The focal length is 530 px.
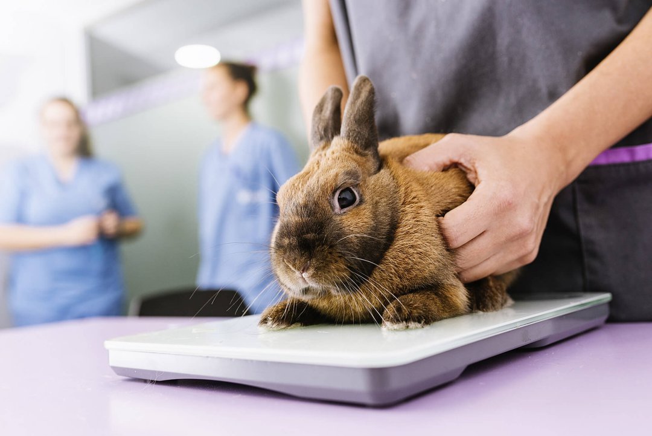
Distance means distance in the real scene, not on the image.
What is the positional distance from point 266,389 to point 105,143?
12.0ft

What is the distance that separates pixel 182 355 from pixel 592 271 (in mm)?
720

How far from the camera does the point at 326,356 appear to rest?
0.44 m

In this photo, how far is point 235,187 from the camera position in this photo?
284 cm

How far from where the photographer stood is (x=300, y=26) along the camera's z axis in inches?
118

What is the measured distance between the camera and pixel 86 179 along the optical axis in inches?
135

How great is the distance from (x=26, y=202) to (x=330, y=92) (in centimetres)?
312

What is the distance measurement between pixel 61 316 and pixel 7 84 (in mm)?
1718

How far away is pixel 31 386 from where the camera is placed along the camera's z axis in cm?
63

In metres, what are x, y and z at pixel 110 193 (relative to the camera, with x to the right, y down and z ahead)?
(-1.40, -0.16, 3.46)

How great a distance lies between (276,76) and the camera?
2959mm

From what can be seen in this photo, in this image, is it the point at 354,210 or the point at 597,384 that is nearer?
the point at 597,384

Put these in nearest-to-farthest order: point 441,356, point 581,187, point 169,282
point 441,356 → point 581,187 → point 169,282

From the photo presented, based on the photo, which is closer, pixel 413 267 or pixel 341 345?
pixel 341 345

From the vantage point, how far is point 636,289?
2.93ft

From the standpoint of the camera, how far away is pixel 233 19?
320 cm

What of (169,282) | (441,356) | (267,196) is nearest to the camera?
(441,356)

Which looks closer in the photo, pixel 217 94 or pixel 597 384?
pixel 597 384

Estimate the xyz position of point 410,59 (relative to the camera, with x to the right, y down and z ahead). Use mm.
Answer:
(161, -301, 1014)

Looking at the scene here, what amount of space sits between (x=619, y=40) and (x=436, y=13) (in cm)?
31

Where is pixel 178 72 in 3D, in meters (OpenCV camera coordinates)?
(-0.95, -0.93, 3.42)

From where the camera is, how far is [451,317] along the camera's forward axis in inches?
26.4

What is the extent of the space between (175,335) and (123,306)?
119 inches
